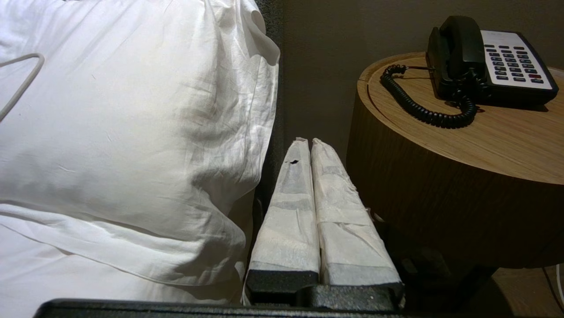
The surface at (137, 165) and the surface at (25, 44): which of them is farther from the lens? the surface at (25, 44)
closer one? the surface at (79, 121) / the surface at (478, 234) the surface at (79, 121)
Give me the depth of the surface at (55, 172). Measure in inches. approximately 9.9 inches
